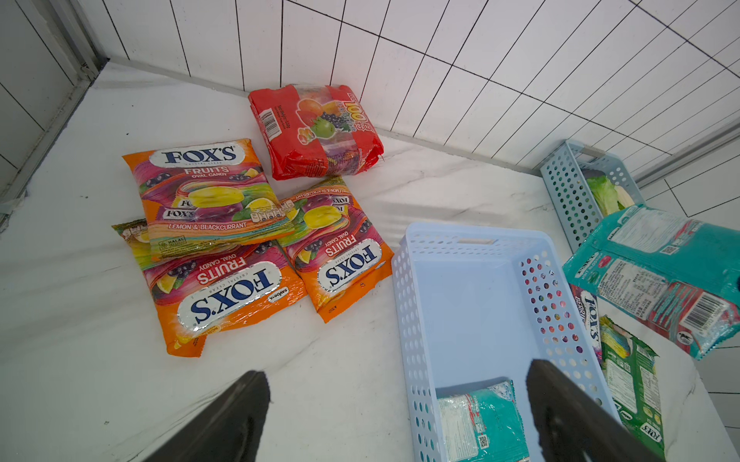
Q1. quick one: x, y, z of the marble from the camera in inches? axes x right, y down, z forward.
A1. -9.7, 5.3, 8.9

